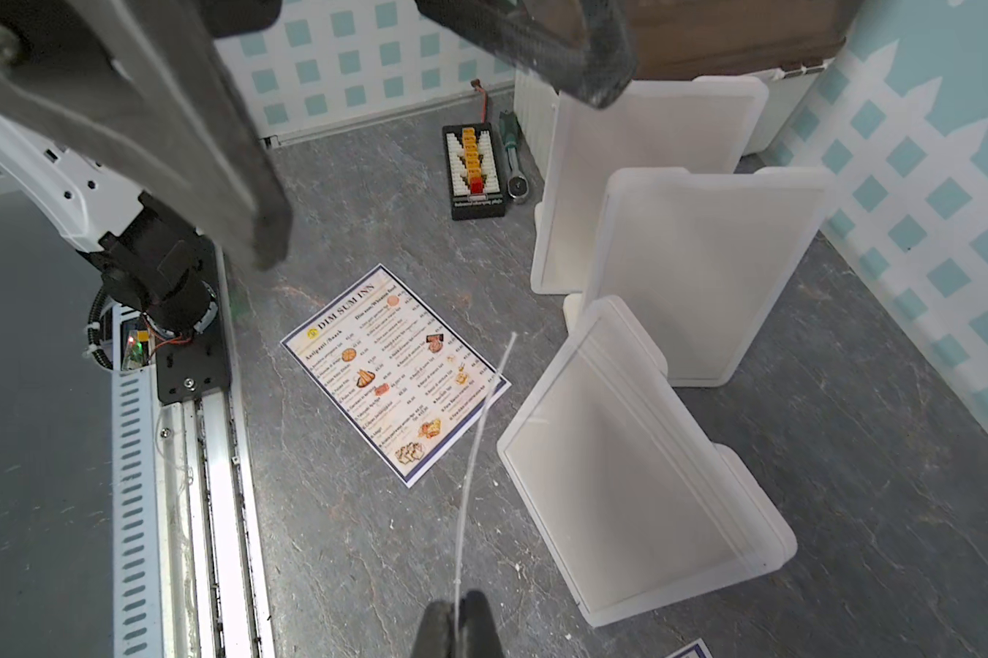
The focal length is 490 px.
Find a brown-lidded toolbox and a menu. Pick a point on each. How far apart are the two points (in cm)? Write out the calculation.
Brown-lidded toolbox: pixel (771, 16), depth ≈ 50.2 cm
Menu: pixel (396, 369), depth ≈ 52.7 cm
Offset across the image ≈ 51.4 cm
Depth offset = 52.7 - 50.2 = 2.5 cm
Total distance = √(offset across the image² + depth offset²) = √(51.4² + 2.5²) = 51.5 cm
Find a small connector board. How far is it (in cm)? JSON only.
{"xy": [474, 175], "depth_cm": 62.5}
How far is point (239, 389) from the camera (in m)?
0.516
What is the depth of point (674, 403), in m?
0.295
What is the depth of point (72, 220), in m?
0.397
